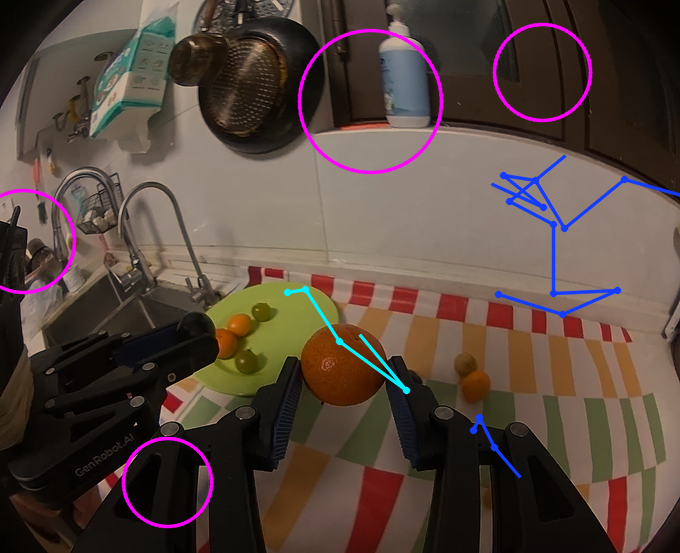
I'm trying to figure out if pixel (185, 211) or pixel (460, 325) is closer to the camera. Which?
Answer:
Pixel (460, 325) is in front.
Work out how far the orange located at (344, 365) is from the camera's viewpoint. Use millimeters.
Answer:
About 105 millimeters from the camera.
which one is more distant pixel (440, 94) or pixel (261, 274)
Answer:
Probably pixel (261, 274).
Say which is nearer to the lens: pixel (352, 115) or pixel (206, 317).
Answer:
Should be pixel (206, 317).
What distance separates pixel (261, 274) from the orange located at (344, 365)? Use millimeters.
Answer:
The distance is about 391 millimeters.
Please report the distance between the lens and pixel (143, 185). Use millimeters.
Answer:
Approximately 270 millimeters.
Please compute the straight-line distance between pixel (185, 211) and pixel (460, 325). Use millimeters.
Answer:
Roughly 570 millimeters.
